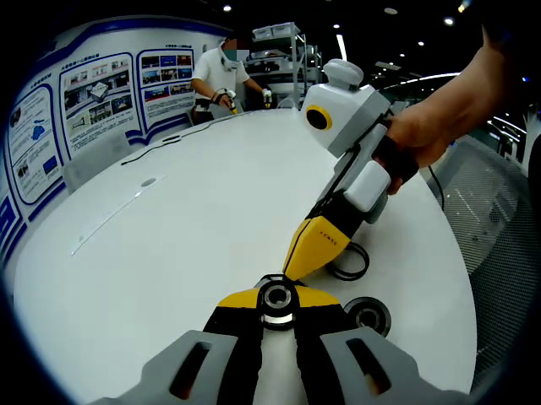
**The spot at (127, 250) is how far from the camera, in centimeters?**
17.9 centimeters

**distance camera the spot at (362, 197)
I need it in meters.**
0.104 meters

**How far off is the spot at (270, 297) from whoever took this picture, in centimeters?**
11.9 centimeters

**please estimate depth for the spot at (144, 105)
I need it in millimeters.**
1485 millimeters

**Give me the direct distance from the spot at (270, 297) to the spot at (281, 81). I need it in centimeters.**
295.9 centimeters

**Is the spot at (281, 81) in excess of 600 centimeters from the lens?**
no

